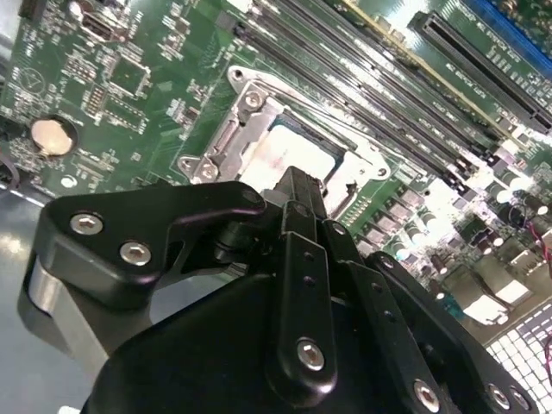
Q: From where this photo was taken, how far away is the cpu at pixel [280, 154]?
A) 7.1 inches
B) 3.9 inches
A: A) 7.1 inches
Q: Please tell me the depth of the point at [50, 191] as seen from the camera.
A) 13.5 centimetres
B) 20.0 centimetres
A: B) 20.0 centimetres
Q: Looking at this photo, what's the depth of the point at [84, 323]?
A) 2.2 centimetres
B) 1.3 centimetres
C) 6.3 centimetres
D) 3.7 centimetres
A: C) 6.3 centimetres
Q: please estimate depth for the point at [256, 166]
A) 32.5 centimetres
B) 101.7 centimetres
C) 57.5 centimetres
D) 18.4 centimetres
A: D) 18.4 centimetres
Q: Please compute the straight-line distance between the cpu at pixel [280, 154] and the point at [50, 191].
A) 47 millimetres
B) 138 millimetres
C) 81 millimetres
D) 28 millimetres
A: B) 138 millimetres
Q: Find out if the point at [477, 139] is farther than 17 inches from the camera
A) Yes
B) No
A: B) No
